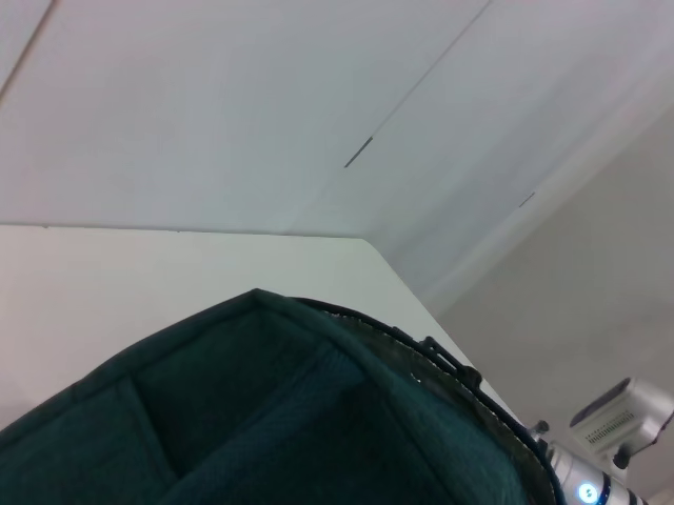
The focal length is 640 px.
What is the true 3D distance from the surface at column 454, row 297 to the surface at column 71, row 56 (inches)?
56.5 inches.

Guess how far the surface at column 632, row 265 is from the lens. (in inches)
60.5 inches.

Find the depth of the surface at column 454, row 297. (in inches)
67.1 inches.

what depth is the surface at column 495, row 229 at
(in inches)
54.3 inches.

Estimate depth: the surface at column 293, row 231. (in inches)
29.6 inches.

What distance separates the surface at column 632, row 21 from the camera (inches)?
34.5 inches.

Could you estimate how far the surface at column 71, row 56 is from the camera (inches)?
14.6 inches.

